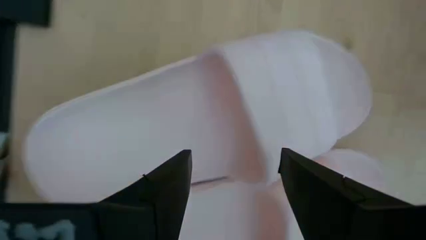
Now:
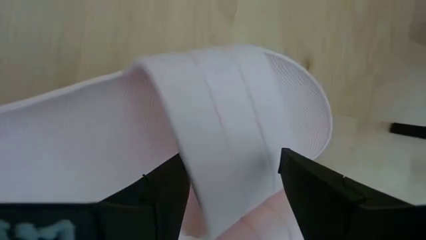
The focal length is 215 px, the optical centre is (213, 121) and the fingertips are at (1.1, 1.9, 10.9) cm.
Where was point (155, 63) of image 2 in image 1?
[231, 49]
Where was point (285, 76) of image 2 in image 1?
[330, 58]
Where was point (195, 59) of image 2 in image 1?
[261, 45]
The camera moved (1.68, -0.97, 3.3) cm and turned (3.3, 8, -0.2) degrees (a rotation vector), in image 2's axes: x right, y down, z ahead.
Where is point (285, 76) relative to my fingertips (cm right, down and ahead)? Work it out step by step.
In image 1: (330, 58)
Lens distortion: small
Corrected for the turn = (330, 58) rotated by (-3.3, -8, 0.2) degrees = (292, 75)
Parallax in x = 292 - 285 = 7 px, too small to triangulate
Depth ≈ 14.7 cm
Right of the camera = (x - centre x) * depth / focal length = (285 - 213) * 14.7 / 215 = 4.9 cm
Down from the camera = (y - centre y) * depth / focal length = (76 - 121) * 14.7 / 215 = -3.1 cm
From the fingertips = (right, down, depth) - fingertips = (4.9, -3.1, 14.7) - (1.1, 1.9, 10.9) = (3.8, -5.0, 3.8) cm
Between the fingers? no
